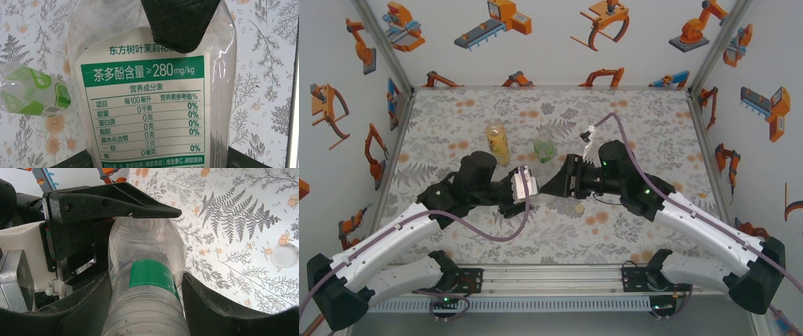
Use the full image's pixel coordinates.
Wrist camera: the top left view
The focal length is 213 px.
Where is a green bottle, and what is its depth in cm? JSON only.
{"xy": [27, 91], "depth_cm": 27.3}
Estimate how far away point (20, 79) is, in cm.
26.8
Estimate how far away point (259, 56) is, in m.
0.315
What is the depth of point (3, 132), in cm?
40.6
